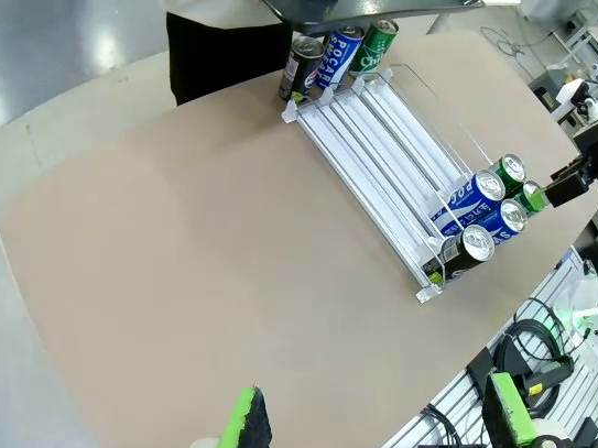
> Quick check: the can near column 465, row 250 wider than 1 in? Return JSON.
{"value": true}
> Which of the rack near column 389, row 153 and the can near column 465, row 250 is at the front, depth-wise? Return JSON.
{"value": "can"}
